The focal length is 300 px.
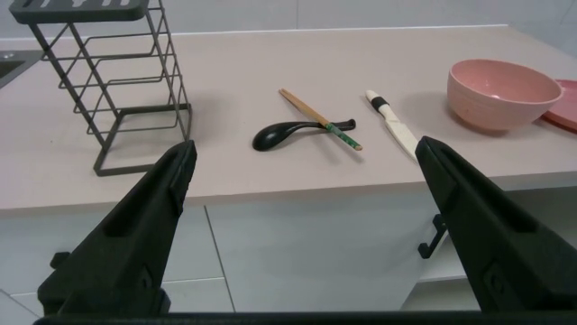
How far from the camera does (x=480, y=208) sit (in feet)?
0.291

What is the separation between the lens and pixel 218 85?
58.5 cm

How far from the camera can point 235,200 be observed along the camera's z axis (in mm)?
370

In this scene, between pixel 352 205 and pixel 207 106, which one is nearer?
pixel 352 205

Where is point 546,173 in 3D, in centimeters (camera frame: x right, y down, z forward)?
(35.2, 1.1, 39.8)

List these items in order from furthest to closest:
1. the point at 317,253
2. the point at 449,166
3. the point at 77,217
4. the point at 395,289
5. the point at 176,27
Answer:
the point at 176,27, the point at 395,289, the point at 317,253, the point at 77,217, the point at 449,166

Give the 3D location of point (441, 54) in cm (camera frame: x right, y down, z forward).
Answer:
(37.0, -26.7, 70.8)

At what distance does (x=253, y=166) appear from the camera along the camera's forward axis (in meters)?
0.407

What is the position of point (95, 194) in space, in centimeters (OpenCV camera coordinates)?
(-24.2, 3.6, 37.1)

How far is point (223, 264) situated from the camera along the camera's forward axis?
496 mm

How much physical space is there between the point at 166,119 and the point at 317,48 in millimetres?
428

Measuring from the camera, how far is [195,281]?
0.531m

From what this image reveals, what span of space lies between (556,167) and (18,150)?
77.3 centimetres

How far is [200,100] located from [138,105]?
10.6 cm

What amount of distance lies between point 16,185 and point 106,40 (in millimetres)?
538

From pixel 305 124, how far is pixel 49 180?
1.166ft

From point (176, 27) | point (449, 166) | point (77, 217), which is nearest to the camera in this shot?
point (449, 166)

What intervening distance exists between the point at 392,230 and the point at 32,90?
0.712m

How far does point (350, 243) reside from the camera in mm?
485

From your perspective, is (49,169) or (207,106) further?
(207,106)

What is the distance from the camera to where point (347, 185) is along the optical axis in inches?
14.96

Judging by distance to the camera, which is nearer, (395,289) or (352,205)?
(352,205)

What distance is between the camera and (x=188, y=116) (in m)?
0.489
